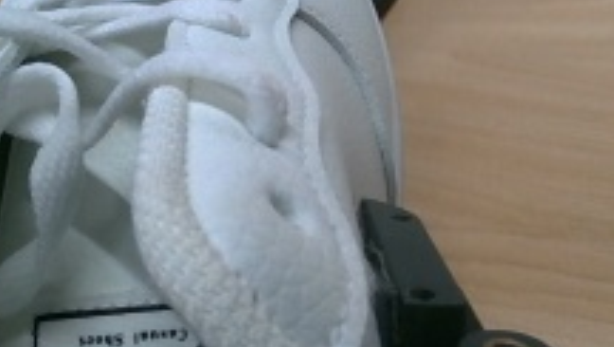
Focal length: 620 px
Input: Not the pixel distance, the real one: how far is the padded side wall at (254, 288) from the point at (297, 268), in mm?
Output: 7mm
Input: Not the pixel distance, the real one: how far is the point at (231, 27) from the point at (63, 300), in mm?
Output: 58mm
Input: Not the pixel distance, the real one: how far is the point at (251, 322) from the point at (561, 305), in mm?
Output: 165mm
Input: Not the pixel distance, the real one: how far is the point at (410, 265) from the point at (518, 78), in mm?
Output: 222mm
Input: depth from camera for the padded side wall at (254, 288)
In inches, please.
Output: 2.7in
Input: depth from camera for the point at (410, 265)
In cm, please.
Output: 8.5cm
